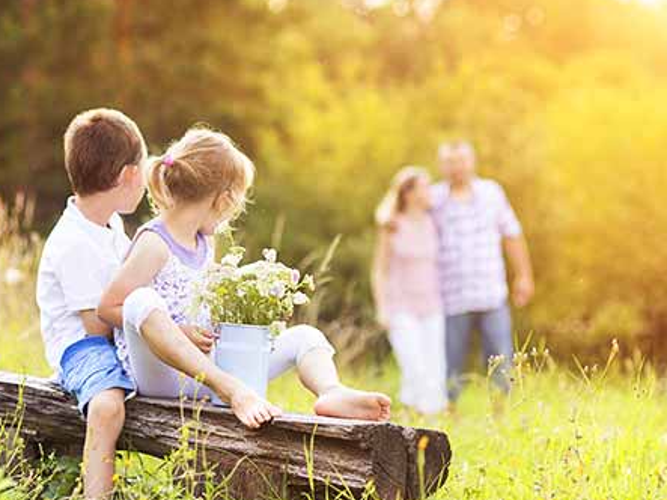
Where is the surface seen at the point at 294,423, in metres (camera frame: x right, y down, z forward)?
(-0.11, 0.48, 3.16)

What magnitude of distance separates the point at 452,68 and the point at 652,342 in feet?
42.2

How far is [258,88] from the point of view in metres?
15.3

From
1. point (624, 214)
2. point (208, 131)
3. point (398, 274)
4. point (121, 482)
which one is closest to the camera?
point (121, 482)

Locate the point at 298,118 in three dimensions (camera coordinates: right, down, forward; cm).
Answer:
(-43, -164, 1430)

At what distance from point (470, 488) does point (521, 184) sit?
9.43 meters

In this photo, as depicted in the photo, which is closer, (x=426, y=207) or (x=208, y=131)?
(x=208, y=131)

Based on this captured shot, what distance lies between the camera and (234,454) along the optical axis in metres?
3.31

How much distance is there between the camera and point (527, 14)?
27781 mm

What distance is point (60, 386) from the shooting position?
3.82 metres

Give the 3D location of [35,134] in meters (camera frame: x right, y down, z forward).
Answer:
(-3.62, -1.40, 13.83)

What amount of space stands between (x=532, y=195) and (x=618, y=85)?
586cm

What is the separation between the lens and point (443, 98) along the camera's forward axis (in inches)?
548

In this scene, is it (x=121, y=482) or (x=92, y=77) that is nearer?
(x=121, y=482)

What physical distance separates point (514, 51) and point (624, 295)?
11.6m

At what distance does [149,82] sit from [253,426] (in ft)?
39.2

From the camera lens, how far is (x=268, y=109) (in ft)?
50.7

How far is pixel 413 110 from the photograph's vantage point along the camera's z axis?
1412 cm

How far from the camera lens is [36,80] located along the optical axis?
1367cm

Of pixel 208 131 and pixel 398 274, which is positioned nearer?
pixel 208 131

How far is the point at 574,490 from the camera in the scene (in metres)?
3.60

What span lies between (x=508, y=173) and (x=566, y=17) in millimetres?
15579

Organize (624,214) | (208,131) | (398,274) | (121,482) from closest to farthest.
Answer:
(121,482), (208,131), (398,274), (624,214)
